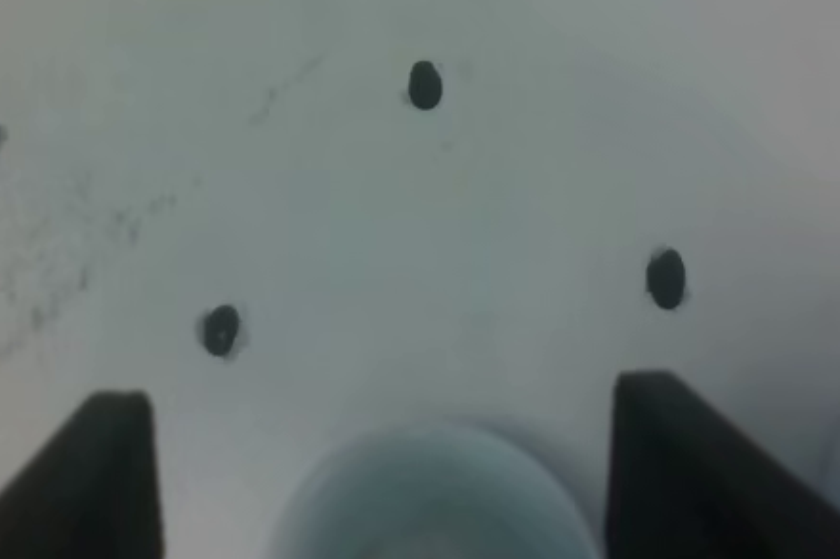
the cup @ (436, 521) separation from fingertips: 11.0 centimeters
